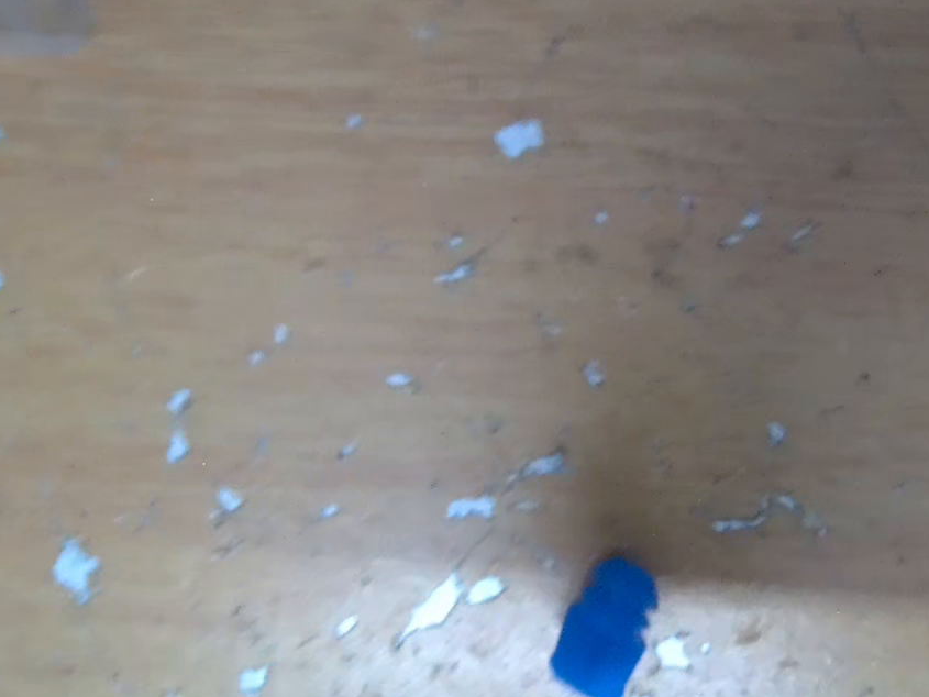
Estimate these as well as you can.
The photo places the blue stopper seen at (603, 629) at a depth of 13 cm.
